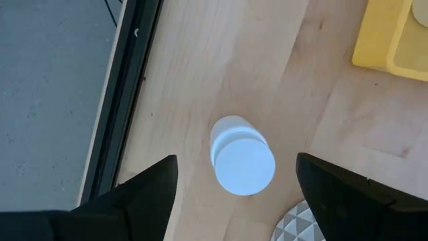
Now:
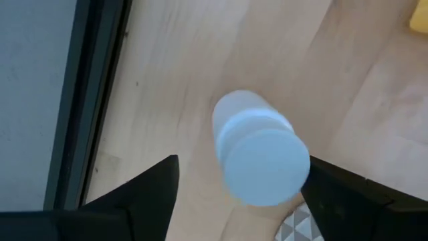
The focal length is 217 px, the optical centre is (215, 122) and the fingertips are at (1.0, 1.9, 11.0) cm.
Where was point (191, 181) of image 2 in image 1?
[195, 191]
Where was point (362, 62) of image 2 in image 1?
[323, 90]
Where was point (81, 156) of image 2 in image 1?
[109, 172]
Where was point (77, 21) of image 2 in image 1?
[112, 72]
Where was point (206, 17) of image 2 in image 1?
[203, 60]
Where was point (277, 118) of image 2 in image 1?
[257, 134]
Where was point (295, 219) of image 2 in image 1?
[285, 223]
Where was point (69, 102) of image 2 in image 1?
[103, 129]
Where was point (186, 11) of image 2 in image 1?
[188, 58]
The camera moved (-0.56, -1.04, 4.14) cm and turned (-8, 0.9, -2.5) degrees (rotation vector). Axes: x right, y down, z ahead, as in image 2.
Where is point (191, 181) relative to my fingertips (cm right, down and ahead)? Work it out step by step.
Match in image 1: (195, 191)
Lens distortion: small
Corrected for the turn = (195, 191) rotated by (8, -0.9, 2.5) degrees = (190, 158)
Disparity in y = 158 - 181 = -23 px
Pixels from centre = 158 - 122 = 36 px
Depth = (focal length * move down - pixels from centre * move ahead) / disparity = (217 * (-1.04) - 36 * 4.14) / (-23) = (-225.68 - 149.04) / (-23) = -374.72 / (-23) = 16.3 cm
Right of the camera = (x - centre x) * depth / focal length = (191 - 215) * 16.3 / 217 = -1.8 cm
Down from the camera = (y - centre y) * depth / focal length = (181 - 122) * 16.3 / 217 = 4.4 cm
Offset = (right, down, depth) - fingertips = (-1.8, 4.4, 16.3) - (1.0, 1.9, 11.0) = (-2.8, 2.5, 5.3) cm
Would the fingertips close on that exact spot? no
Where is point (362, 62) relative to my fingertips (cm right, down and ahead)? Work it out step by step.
Match in image 1: (323, 90)
Lens distortion: small
Corrected for the turn = (323, 90) rotated by (8, -0.9, 2.5) degrees = (324, 63)
Disparity in x = 324 - 362 = -38 px
Pixels from centre = 324 - 215 = 109 px
Depth = (focal length * move right - pixels from centre * move ahead) / disparity = (217 * (-0.56) - 109 * 4.14) / (-38) = (-121.52 - 451.26) / (-38) = -572.78 / (-38) = 15.1 cm
Right of the camera ≈ 10.4 cm
Down from the camera ≈ -4.2 cm
Offset = (right, down, depth) - fingertips = (10.4, -4.2, 15.1) - (1.0, 1.9, 11.0) = (9.4, -6.1, 4.1) cm
Would the fingertips close on that exact spot? no
